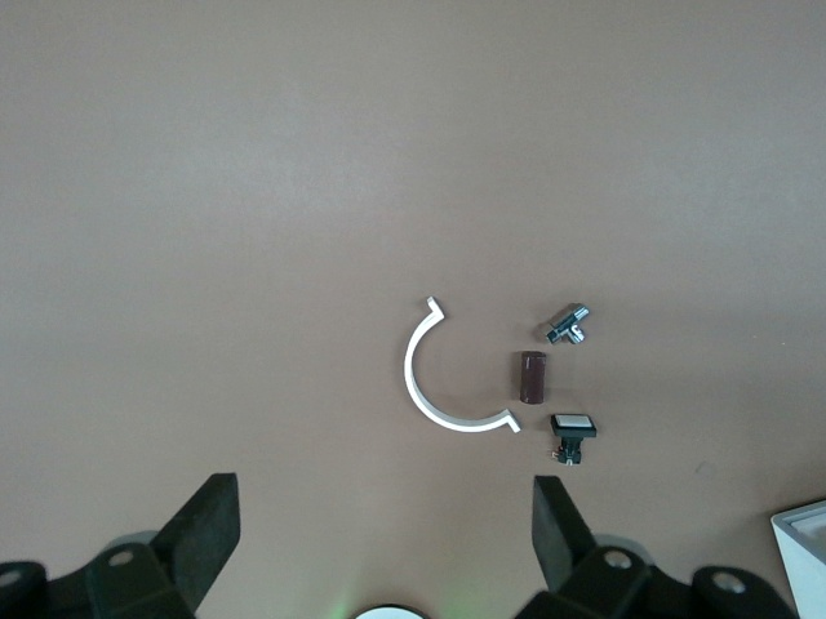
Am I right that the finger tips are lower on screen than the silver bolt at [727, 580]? No
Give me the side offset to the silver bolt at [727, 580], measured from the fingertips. Right 2.8in
